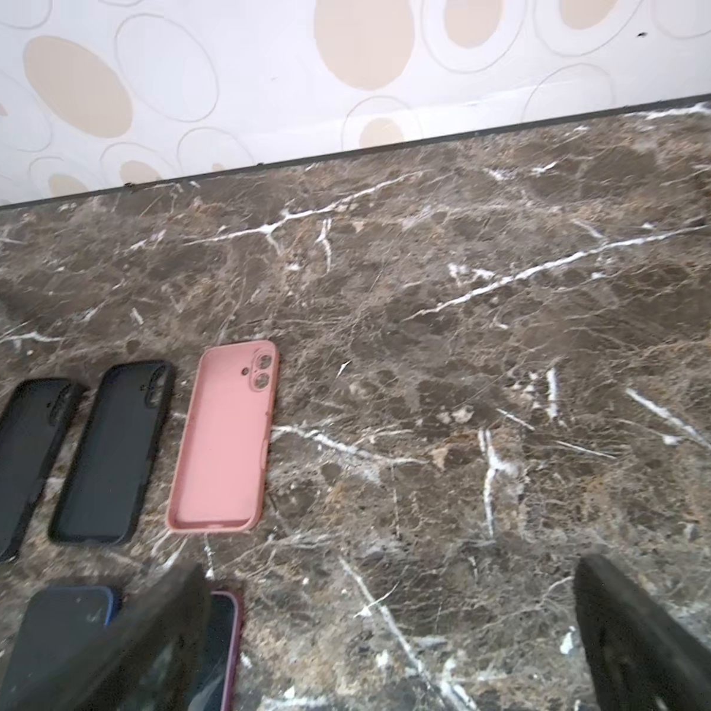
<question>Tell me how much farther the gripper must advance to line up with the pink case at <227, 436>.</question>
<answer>~0.209 m</answer>
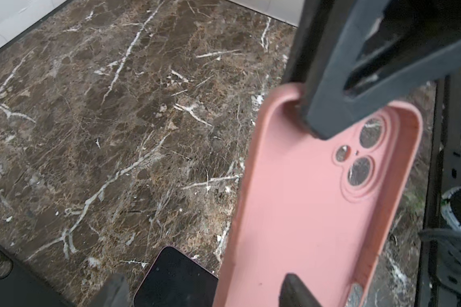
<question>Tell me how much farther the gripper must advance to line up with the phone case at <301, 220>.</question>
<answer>~0.030 m</answer>
